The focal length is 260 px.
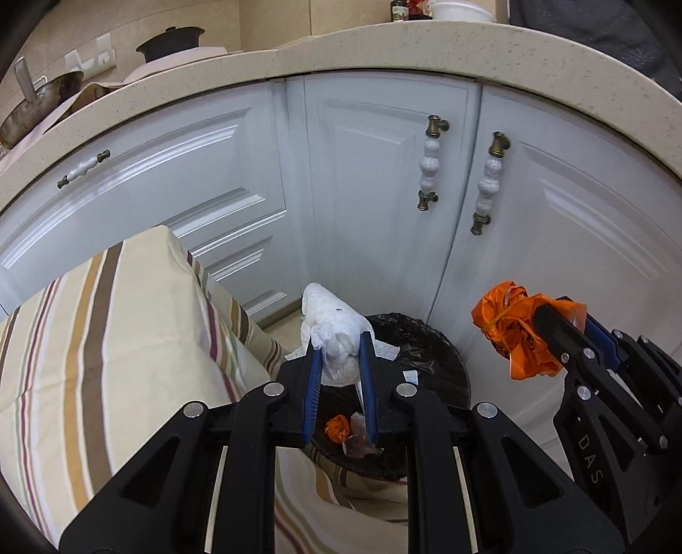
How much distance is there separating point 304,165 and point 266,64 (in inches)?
9.31

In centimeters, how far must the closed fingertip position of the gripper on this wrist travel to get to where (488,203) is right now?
21.1

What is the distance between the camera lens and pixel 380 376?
0.087 m

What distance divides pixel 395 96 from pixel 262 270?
1.745 ft

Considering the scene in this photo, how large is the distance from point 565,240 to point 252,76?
536 mm

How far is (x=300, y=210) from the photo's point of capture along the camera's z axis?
632mm

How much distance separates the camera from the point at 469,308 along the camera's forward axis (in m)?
0.352

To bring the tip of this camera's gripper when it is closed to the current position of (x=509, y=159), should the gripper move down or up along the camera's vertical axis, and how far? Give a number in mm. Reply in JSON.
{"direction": "up", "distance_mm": 154}

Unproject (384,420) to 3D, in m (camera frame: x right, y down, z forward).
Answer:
(0.012, 0.042, 0.067)

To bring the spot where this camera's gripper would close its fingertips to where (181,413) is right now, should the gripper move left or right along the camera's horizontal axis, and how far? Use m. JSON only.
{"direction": "left", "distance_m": 0.048}

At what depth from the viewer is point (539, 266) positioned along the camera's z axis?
234 millimetres

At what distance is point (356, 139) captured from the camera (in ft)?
1.212

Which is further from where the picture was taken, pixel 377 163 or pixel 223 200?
pixel 223 200

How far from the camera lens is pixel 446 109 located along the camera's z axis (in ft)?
0.757

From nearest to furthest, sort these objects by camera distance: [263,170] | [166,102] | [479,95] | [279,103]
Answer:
[479,95]
[166,102]
[279,103]
[263,170]

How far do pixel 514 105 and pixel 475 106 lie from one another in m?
0.044

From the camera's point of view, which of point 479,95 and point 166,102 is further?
point 166,102

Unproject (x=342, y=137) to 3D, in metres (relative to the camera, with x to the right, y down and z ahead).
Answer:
(0.000, -0.229, 0.391)

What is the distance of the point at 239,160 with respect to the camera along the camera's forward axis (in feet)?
1.533

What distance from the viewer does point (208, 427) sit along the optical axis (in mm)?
61

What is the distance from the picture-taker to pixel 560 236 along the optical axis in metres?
0.199

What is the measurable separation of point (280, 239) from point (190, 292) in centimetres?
45.7

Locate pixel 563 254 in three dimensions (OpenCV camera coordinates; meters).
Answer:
(0.231, -0.023, 0.202)

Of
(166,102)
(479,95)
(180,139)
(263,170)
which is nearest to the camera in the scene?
(479,95)

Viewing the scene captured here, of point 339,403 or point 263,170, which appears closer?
point 339,403

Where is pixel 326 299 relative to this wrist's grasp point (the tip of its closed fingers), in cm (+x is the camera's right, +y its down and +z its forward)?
(-0.8, -2.3, 0.4)

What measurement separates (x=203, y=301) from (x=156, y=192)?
32.4 cm
